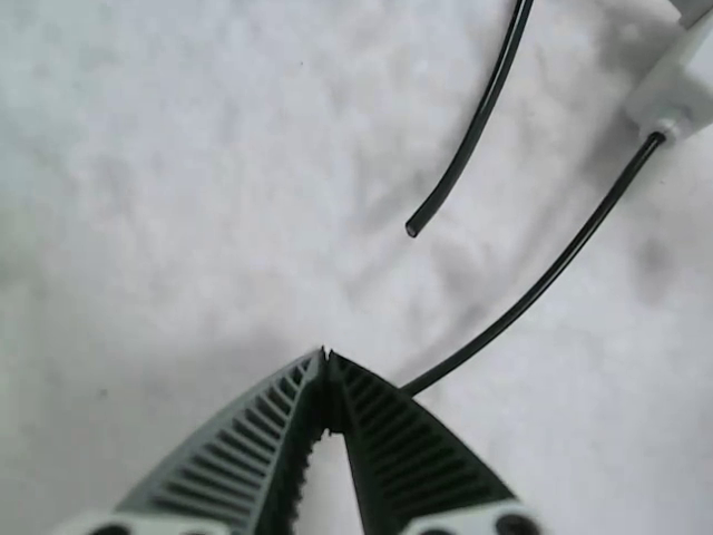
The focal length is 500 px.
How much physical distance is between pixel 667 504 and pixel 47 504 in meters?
0.163

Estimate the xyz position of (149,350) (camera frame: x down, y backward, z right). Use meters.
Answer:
(0.023, -0.141, -0.058)

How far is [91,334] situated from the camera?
0.466 feet

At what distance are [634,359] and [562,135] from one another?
0.218ft

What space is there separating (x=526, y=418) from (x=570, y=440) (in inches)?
0.50

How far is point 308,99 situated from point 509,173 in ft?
0.211

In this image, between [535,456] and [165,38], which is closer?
[535,456]

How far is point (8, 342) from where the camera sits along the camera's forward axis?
5.60 inches

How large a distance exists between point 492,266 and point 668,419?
0.199ft

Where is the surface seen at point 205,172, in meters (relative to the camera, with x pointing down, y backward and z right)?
(-0.029, -0.150, -0.045)

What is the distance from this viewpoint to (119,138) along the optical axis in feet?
0.501

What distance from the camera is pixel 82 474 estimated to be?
5.32 inches

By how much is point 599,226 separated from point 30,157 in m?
0.169

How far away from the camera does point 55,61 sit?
0.158m

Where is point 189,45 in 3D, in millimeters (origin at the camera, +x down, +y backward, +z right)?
(-70, -158, -52)

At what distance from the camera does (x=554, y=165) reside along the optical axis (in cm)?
14.7

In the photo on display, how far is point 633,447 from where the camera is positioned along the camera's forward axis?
133 mm

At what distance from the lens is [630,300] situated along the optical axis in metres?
0.139

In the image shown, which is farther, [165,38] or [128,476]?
[165,38]

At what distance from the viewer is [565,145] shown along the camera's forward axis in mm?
148
